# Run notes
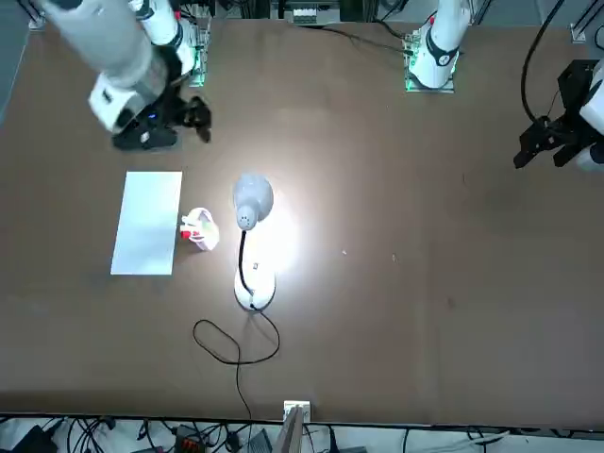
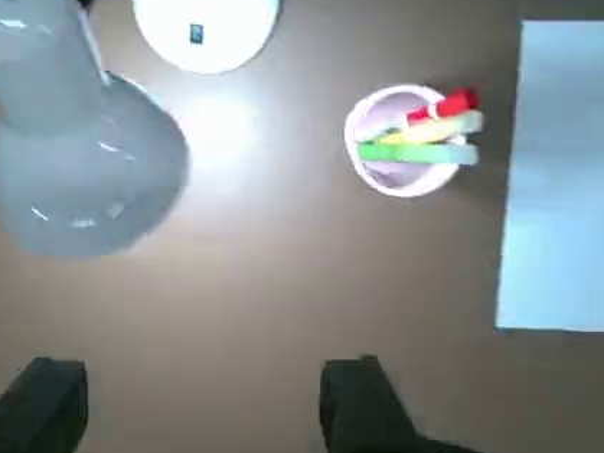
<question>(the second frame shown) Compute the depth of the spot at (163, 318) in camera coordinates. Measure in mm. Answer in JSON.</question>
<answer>{"result_mm": 585}</answer>
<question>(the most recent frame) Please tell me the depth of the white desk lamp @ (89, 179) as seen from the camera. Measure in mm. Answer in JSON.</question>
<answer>{"result_mm": 257}</answer>
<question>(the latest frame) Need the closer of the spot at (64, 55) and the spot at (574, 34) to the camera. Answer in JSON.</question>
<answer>{"result": "spot at (64, 55)"}</answer>
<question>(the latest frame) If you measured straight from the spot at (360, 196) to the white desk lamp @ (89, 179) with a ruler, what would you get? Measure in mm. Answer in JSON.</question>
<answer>{"result_mm": 339}</answer>
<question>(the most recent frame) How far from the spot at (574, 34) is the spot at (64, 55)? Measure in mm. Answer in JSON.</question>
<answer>{"result_mm": 473}</answer>
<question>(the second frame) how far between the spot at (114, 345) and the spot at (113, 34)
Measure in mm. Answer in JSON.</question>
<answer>{"result_mm": 325}</answer>
